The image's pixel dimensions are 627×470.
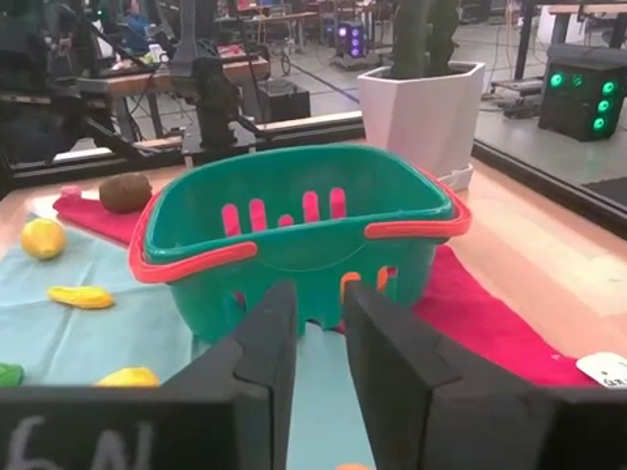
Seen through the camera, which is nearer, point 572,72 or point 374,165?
point 374,165

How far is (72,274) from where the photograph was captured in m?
0.418

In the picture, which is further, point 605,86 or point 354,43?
point 354,43

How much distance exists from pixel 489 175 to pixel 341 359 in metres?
0.384

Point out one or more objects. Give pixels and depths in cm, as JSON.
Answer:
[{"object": "tupperware", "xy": [298, 242], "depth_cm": 26.4}]

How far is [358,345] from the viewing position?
0.291 feet

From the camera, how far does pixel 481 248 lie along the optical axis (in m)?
0.416

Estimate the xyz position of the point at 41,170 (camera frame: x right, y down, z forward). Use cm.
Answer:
(-46.2, -11.0, 67.5)

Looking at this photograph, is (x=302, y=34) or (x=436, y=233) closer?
(x=436, y=233)

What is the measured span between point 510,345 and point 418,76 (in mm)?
308

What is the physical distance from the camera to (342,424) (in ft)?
0.836

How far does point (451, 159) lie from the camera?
506 mm

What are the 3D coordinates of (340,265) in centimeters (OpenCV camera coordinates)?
(1.7, 2.0, 28.5)

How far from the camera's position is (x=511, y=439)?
0.137 feet

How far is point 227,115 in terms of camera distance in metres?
0.685

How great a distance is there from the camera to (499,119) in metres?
3.390

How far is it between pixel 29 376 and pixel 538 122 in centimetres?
355.2

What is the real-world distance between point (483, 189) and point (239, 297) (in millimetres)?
374
